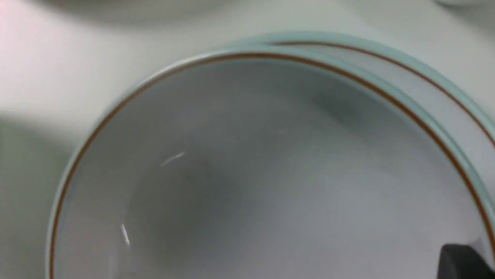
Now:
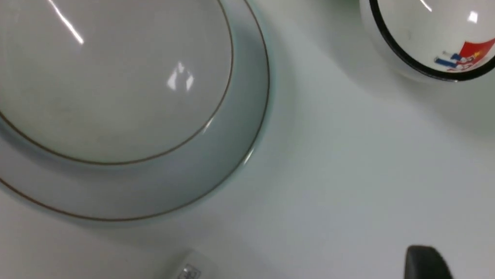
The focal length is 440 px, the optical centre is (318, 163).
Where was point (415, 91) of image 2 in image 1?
out of view
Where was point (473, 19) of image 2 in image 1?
out of view
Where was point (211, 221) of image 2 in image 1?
out of view
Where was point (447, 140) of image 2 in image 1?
out of view
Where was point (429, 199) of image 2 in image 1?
out of view
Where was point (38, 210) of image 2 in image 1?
out of view
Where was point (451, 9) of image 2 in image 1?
out of view
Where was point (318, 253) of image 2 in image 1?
out of view
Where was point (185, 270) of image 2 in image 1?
out of view
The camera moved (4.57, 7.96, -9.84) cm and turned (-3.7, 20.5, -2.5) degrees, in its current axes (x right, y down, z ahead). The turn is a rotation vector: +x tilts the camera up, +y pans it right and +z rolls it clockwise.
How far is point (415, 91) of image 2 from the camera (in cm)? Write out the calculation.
Match in image 1: out of view, so can't triangulate
Depth by eye ≈ 34.0 cm
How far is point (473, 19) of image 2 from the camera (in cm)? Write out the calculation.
Match in image 1: out of view, so can't triangulate
Depth by eye ≈ 31.9 cm
